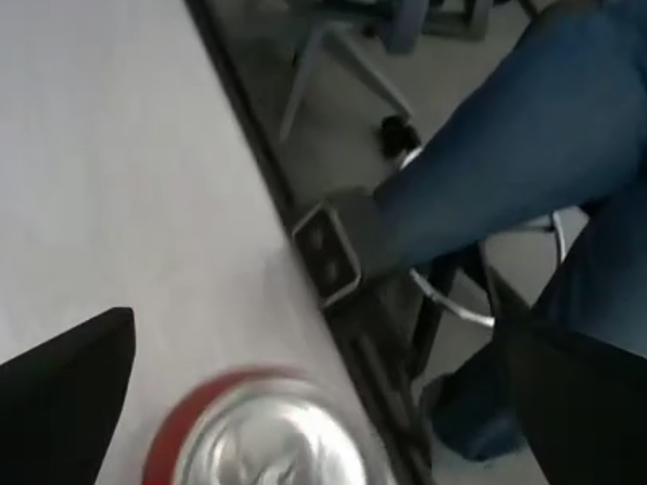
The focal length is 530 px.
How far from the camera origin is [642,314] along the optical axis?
0.616 m

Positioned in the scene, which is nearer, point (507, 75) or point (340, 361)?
point (340, 361)

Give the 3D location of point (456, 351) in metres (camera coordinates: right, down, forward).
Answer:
(0.298, 0.248, 1.233)

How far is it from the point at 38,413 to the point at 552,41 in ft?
2.282

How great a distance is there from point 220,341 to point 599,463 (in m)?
0.198

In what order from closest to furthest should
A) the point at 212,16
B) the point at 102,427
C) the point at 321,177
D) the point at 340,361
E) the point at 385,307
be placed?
the point at 102,427 → the point at 385,307 → the point at 340,361 → the point at 212,16 → the point at 321,177

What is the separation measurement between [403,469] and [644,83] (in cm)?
52.4

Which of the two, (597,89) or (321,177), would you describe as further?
(321,177)

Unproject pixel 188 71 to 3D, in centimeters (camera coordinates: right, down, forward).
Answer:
(-8.4, -10.6, 31.5)

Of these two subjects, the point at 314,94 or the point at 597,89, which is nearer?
the point at 597,89

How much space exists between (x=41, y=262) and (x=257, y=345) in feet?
0.373

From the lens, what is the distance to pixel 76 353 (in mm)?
78

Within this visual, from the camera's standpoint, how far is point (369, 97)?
60.33 inches

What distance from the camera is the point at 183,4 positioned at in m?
0.337

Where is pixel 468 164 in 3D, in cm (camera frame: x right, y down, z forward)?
(17.0, -9.4, 64.8)

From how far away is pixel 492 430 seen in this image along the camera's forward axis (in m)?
0.828

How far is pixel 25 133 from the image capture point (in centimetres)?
26.0

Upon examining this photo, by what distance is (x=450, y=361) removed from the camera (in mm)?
1215

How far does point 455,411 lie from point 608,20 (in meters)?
0.593

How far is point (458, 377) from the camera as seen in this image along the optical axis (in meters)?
0.896

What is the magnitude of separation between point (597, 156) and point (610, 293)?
156 millimetres

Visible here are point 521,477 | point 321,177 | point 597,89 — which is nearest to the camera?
point 597,89

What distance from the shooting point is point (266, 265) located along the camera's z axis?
0.929 ft
